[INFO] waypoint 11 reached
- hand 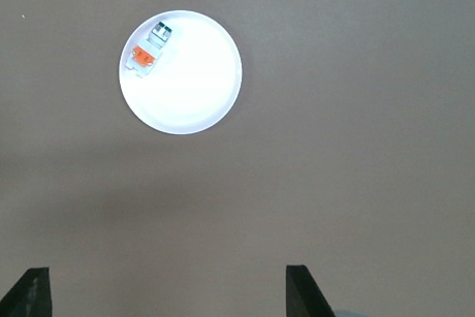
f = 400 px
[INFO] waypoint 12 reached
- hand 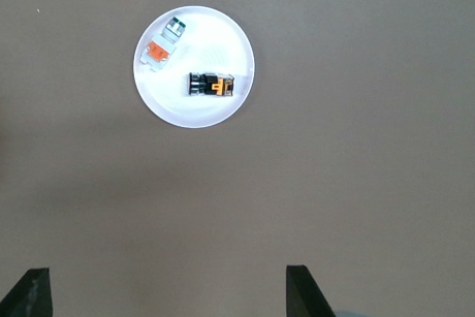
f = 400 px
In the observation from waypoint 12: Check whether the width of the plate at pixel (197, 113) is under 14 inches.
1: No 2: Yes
2
